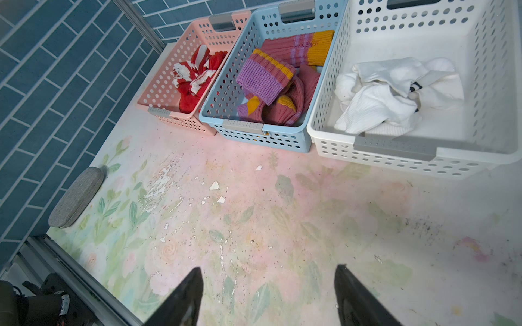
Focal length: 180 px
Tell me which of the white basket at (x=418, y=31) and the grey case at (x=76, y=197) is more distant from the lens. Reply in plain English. Of the white basket at (x=418, y=31) and the grey case at (x=76, y=197), the one with the larger depth is the grey case.
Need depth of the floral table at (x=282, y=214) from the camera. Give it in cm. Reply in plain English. From the lens, the floral table at (x=282, y=214) is about 30.9 cm away.
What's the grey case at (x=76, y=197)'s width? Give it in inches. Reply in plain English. The physical width of the grey case at (x=76, y=197) comes out to 2.5 in.
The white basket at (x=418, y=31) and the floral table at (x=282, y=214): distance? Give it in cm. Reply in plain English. The white basket at (x=418, y=31) and the floral table at (x=282, y=214) are 41.1 cm apart.
